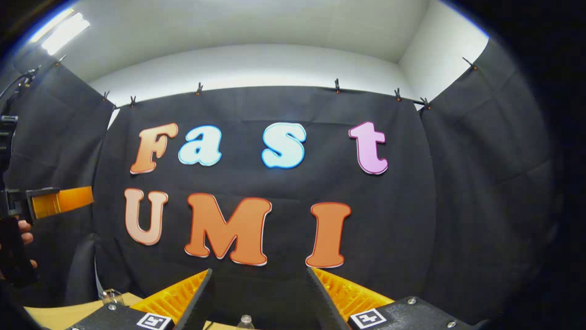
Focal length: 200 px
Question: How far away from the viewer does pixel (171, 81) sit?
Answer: about 54.8 in

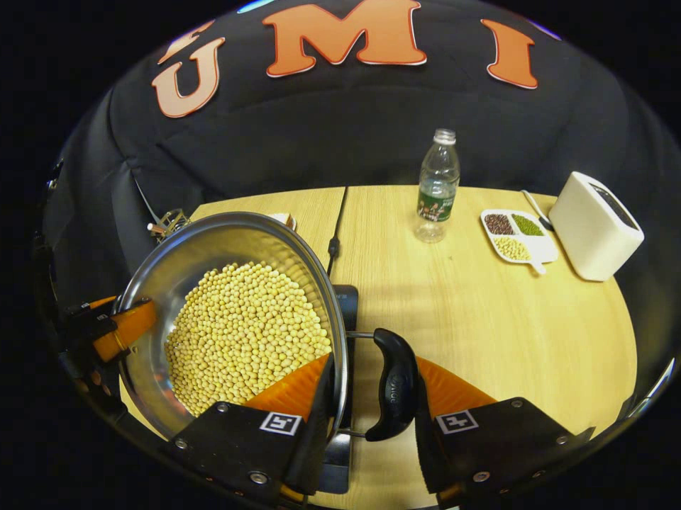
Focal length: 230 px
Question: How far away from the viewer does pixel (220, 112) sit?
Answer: about 13.8 in

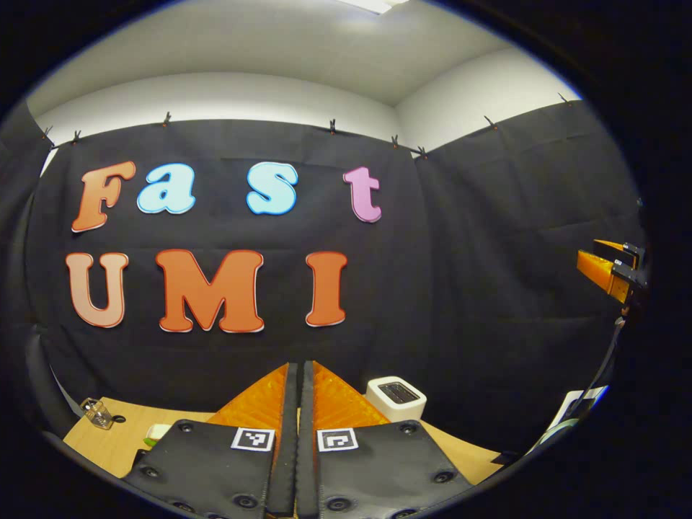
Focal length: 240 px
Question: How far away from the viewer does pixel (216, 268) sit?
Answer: about 23.4 in

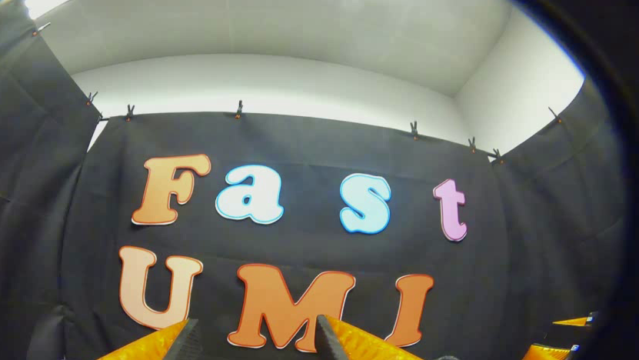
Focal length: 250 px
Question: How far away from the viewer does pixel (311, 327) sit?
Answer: about 17.6 in

